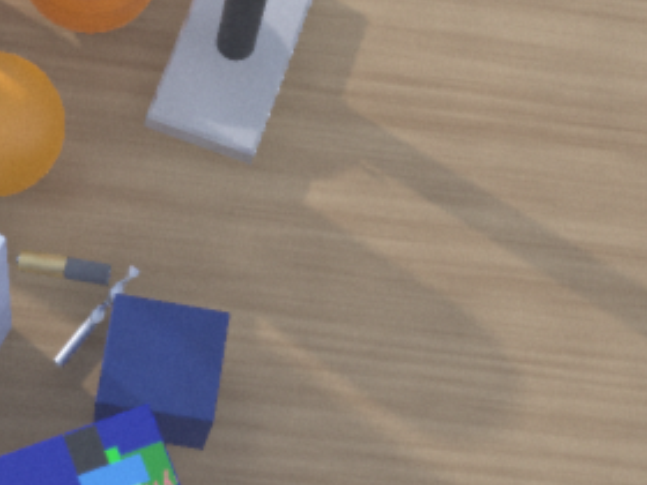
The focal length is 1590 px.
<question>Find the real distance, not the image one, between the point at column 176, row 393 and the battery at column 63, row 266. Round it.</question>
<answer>Approximately 0.10 meters.</answer>
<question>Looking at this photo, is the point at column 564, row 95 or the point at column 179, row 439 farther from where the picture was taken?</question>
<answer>It's the point at column 564, row 95.</answer>
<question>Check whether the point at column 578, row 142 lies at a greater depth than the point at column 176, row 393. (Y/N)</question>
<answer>Y</answer>
